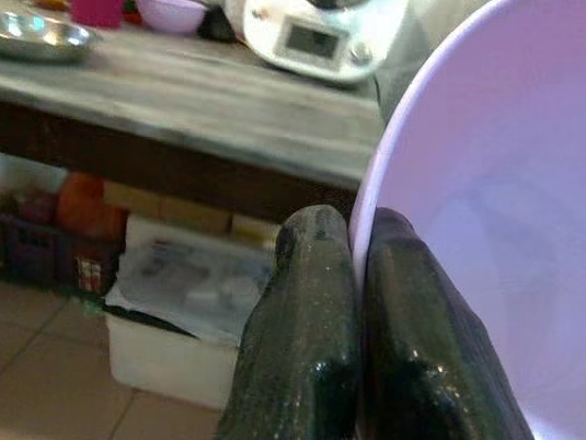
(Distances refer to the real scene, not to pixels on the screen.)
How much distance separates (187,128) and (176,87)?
0.498 feet

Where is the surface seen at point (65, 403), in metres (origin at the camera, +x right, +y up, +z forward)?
(-0.475, -0.382, 0.946)

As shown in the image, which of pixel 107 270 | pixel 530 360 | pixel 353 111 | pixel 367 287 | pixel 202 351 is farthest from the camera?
pixel 107 270

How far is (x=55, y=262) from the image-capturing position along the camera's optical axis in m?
1.15

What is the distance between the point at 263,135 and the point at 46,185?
2.921ft

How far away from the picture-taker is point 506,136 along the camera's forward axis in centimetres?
11.7

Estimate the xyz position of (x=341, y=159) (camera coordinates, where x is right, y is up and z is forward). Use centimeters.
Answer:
(5.1, 6.5, 46.5)

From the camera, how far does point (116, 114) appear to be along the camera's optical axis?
1.427ft

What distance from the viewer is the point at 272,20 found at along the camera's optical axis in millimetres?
785

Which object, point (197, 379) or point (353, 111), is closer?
point (353, 111)

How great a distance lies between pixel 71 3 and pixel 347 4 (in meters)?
0.50

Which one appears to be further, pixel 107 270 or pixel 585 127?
pixel 107 270

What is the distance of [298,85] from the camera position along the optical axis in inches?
29.23

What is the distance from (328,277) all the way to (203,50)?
2.736 ft

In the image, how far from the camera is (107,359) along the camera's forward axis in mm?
1051

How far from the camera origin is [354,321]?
0.06m

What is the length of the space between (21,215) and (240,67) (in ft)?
2.38

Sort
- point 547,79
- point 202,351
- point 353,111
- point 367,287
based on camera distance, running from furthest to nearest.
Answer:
point 202,351 → point 353,111 → point 547,79 → point 367,287

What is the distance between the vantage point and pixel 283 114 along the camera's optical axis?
561 mm

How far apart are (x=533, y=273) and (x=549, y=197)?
0.075 ft

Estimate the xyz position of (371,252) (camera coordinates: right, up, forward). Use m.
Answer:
(0.013, -0.005, 0.074)

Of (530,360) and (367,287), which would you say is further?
(530,360)

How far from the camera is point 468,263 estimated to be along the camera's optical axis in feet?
0.40
